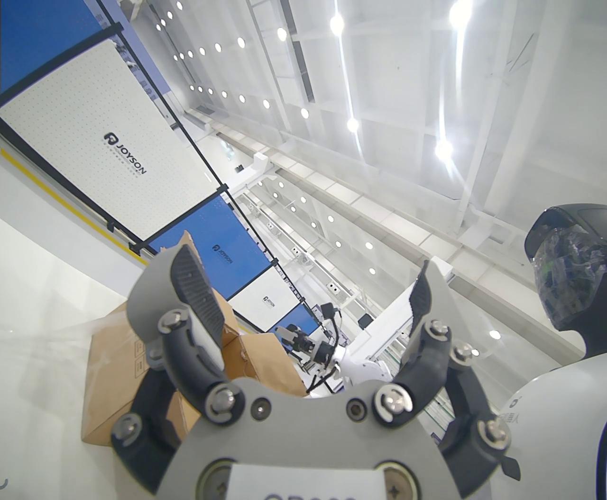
Let me check the distance from pixel 208,104 to the box at 117,370. [m]
=> Roughly 13.91m in a straight line.
How far apart are pixel 168,162 and pixel 431,128 in real space, point to point? [m]
=> It comes to 5.65m.
Where along the depth axis is pixel 142,263, counting from the camera? [m]
=> Estimated at 2.31m.
Of the two, the box at 117,370 and pixel 161,165, which one is farther back?
=> I think pixel 161,165.
Is the distance from the camera to pixel 318,85 smaller than the distance from the camera to pixel 168,162? True or false?
=> false
For this photo, is pixel 208,104 or pixel 215,184 closer to the camera?
=> The closer one is pixel 215,184.
Kindly provide the distance between pixel 142,263 and pixel 318,85. [m]
=> Best guess: 6.93m.
